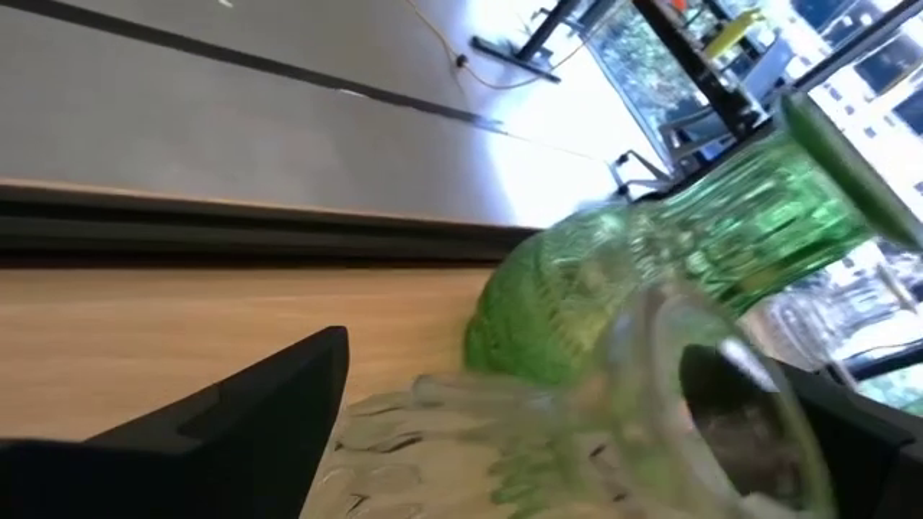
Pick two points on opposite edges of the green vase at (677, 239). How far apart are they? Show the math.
Real size ≈ 12.8 cm
Opposite edges: (468, 323), (866, 164)
Size in the image = sqrt((866 - 468)^2 + (323 - 164)^2) = 429 px
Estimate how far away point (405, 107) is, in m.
1.893
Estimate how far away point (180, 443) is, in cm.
5.5
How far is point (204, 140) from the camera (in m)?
1.260
